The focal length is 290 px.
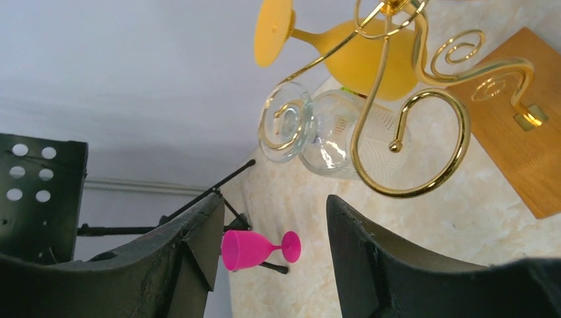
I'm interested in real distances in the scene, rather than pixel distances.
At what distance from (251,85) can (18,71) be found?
0.439m

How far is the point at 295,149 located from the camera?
0.191m

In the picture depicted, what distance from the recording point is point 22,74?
1.730ft

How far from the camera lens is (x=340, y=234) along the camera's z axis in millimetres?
115

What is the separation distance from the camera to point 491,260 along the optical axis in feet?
1.218

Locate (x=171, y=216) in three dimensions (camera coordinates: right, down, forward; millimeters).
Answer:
(-278, 142, 723)

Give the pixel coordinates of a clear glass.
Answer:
(337, 136)

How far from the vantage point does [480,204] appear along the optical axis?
39.1cm

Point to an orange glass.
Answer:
(370, 55)

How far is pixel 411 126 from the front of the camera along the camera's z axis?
1.609 ft

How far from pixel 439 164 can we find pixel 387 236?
413 millimetres

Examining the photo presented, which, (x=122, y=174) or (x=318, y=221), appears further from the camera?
(x=122, y=174)

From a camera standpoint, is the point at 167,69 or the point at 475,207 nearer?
the point at 475,207

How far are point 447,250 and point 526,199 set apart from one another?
0.126m

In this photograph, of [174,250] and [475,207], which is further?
[475,207]

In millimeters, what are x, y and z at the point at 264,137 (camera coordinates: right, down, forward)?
(-12, -17, 211)

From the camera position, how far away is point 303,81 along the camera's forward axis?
2.242 feet

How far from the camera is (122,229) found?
66.9 centimetres

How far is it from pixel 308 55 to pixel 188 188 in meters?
0.671
